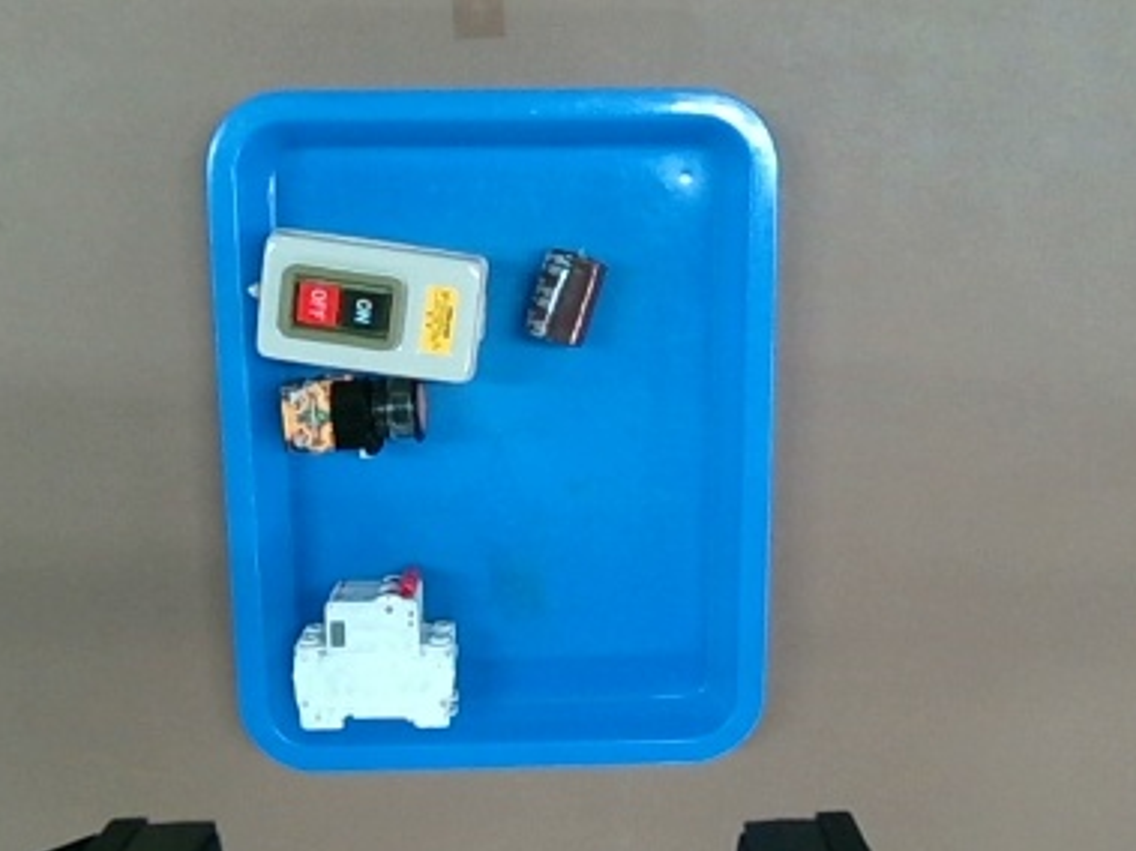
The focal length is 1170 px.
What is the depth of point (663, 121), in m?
0.540
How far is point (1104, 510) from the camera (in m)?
0.606
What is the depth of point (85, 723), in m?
0.608
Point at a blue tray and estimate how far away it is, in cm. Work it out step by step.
Pixel: (582, 501)
Edges: (493, 91), (493, 765)
Apparent span = 765 - 91 = 674 px
Physical span ~ 32.9 cm
Distance from the camera = focal length * physical span / apparent span = 1170 * 32.9 / 674 = 57.1 cm
